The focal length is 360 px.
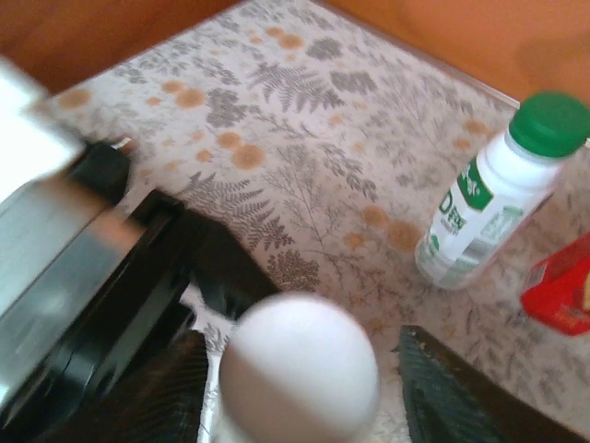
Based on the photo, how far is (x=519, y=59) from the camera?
19.27 inches

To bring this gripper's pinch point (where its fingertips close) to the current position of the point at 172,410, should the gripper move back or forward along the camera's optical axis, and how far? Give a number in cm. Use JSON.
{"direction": "back", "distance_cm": 2.3}

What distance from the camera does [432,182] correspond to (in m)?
0.428

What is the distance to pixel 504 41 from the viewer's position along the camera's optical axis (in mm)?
491

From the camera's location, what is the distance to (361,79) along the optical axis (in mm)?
530

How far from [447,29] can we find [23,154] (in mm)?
615

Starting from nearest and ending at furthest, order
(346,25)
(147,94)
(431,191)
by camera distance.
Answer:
1. (431,191)
2. (147,94)
3. (346,25)

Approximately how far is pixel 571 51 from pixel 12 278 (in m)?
0.589

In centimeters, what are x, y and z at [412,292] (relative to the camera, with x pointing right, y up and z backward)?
(11.6, -6.7, -35.8)

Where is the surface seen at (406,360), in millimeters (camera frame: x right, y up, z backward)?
(28, -34, -91)

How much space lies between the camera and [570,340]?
32.9 centimetres

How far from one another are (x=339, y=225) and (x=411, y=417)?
31.9 centimetres

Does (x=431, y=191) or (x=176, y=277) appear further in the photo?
(x=431, y=191)

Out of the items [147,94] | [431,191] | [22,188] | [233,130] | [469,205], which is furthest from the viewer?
[147,94]

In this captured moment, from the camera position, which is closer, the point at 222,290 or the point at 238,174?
the point at 222,290

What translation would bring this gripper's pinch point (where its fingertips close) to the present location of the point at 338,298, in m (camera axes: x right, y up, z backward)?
(0.040, -0.041, -0.261)

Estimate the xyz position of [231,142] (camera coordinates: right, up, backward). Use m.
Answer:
(-0.085, 0.108, -0.470)

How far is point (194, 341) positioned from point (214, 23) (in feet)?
2.185

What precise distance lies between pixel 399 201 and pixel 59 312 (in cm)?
38.9

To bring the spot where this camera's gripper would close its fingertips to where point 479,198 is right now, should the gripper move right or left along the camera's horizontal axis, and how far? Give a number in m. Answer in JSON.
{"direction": "right", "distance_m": 0.125}

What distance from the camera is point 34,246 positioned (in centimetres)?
6.4

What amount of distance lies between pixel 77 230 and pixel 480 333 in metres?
0.357

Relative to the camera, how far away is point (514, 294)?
353 mm

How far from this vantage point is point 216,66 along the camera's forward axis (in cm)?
55.6

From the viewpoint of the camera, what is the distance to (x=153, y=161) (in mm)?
458

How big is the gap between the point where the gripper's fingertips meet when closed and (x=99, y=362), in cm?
6.5
